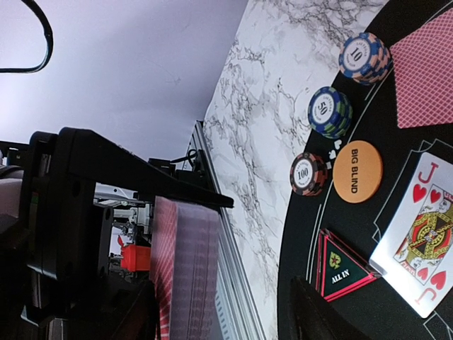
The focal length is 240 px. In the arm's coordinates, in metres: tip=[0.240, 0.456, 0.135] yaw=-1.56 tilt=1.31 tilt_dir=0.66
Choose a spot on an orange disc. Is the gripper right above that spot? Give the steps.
Orange disc: at (357, 166)
Spot straight below the gripper: (378, 268)
Error right in the image ≈ -0.001 m
Error up in the image ≈ 0.077 m
Image right, in the arm's axes = (cos(yaw), sin(yaw)) = (cos(-1.56), sin(-1.56)) = (0.011, -1.000)
Image up, in the arm's axes = (-sin(yaw), cos(yaw)) = (1.000, 0.011)
Move = error right × image right + error up × image up = -0.001 × (0.011, -1.000) + 0.077 × (1.000, 0.011) = (0.077, 0.002) m
Goal = tip + move = (0.240, 0.456) + (0.077, 0.002) = (0.317, 0.458) m
Length of the move = √(0.077² + 0.002²) = 0.077 m
Lined up (within 0.02 m)? 0.077 ≥ 0.02, so no
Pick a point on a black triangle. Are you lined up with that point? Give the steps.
Black triangle: at (343, 273)
Spot straight below the gripper: (378, 268)
Error right in the image ≈ -0.031 m
Error up in the image ≈ -0.001 m
Image right, in the arm's axes = (cos(yaw), sin(yaw)) = (cos(-1.56), sin(-1.56)) = (0.011, -1.000)
Image up, in the arm's axes = (-sin(yaw), cos(yaw)) = (1.000, 0.011)
Move = error right × image right + error up × image up = -0.031 × (0.011, -1.000) + (-0.001) × (1.000, 0.011) = (-0.001, 0.031) m
Goal = tip + move = (0.240, 0.456) + (-0.001, 0.031) = (0.239, 0.487) m
Length of the move = √((-0.001)² + 0.031²) = 0.031 m
Lined up (within 0.02 m)? 0.031 ≥ 0.02, so no
